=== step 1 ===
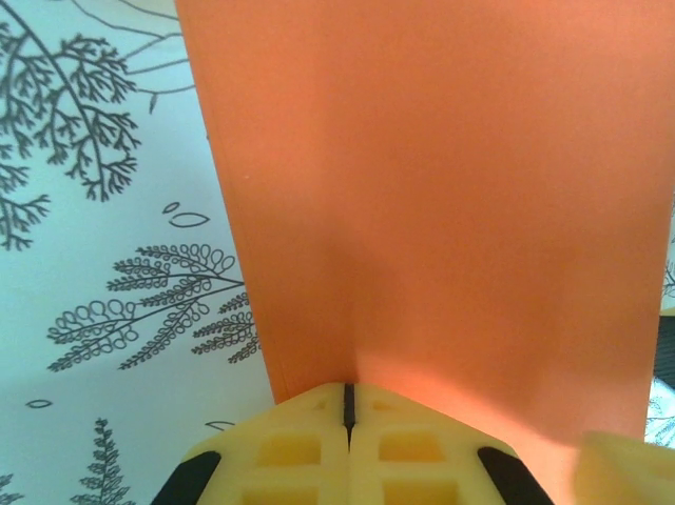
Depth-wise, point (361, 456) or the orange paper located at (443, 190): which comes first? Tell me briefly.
Point (361, 456) is in front.
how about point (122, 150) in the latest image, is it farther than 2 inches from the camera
yep
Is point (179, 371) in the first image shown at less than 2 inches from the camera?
nope
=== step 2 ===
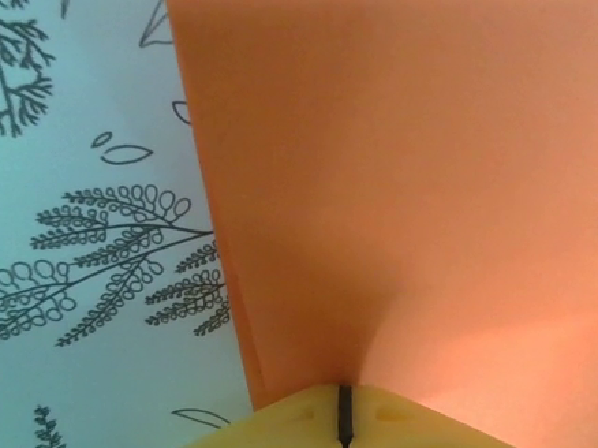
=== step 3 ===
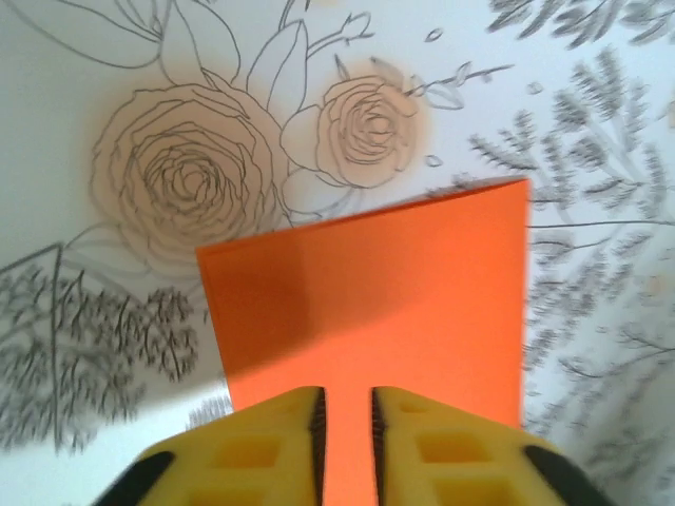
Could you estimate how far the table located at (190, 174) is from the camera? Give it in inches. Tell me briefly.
About 3.4 inches from the camera.
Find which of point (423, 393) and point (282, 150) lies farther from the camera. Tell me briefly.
The more distant is point (423, 393).
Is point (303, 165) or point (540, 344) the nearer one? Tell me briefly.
Point (303, 165) is closest.
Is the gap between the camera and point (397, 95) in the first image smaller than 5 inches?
yep
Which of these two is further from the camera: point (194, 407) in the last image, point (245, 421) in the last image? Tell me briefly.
That would be point (194, 407) in the last image.
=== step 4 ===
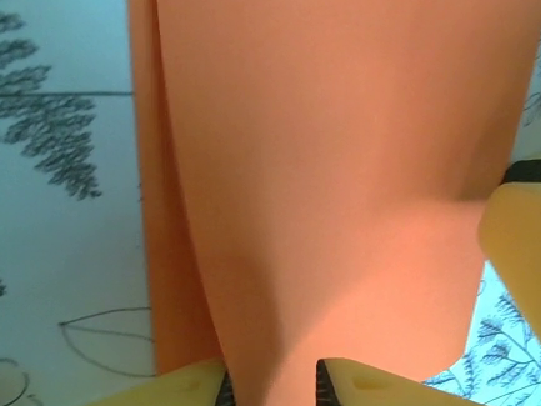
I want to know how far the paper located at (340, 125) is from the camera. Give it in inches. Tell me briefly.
It's about 3.6 inches away.
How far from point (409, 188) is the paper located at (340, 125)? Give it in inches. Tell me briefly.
Around 1.1 inches.
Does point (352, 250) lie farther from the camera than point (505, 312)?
nope
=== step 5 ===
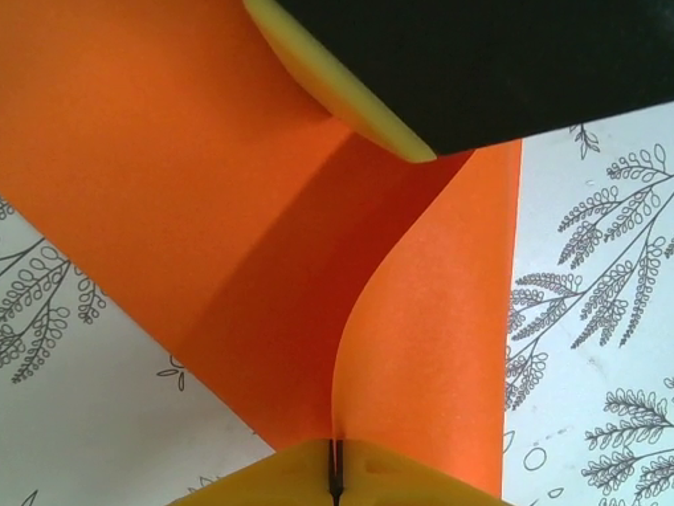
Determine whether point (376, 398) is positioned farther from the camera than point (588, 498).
nope
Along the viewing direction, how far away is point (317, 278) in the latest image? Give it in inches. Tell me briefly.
The camera is 4.4 inches from point (317, 278) in the latest image.
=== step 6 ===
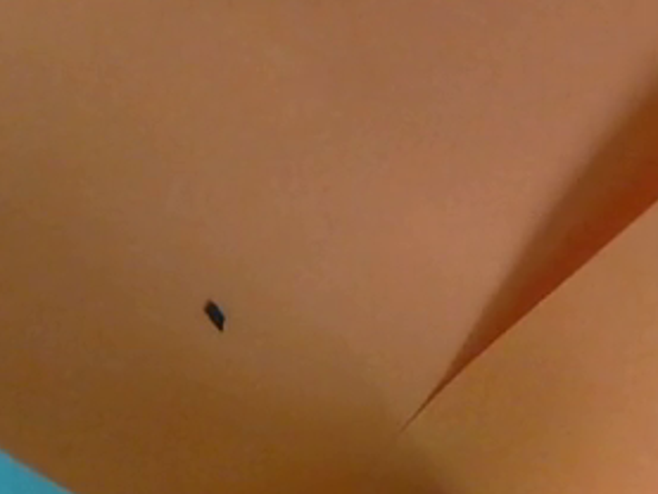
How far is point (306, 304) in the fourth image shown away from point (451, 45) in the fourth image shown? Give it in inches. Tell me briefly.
~2.5 inches
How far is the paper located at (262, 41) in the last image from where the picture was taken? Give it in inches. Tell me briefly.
I'd estimate 3.0 inches.
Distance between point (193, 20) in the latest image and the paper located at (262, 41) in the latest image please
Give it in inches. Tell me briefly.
Roughly 0.2 inches in a straight line.
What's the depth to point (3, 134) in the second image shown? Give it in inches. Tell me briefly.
I'd say 2.7 inches.
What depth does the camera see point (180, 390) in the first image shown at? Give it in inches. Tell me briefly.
Point (180, 390) in the first image shown sits about 3.1 inches away.
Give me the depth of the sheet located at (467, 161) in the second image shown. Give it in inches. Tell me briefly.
Somewhere near 3.3 inches.
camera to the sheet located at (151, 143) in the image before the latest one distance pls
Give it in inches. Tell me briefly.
It's about 4.0 inches away.
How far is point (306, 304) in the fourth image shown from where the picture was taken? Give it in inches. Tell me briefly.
About 4.1 inches.
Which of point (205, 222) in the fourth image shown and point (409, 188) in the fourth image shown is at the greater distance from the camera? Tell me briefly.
Point (409, 188) in the fourth image shown is the more distant one.
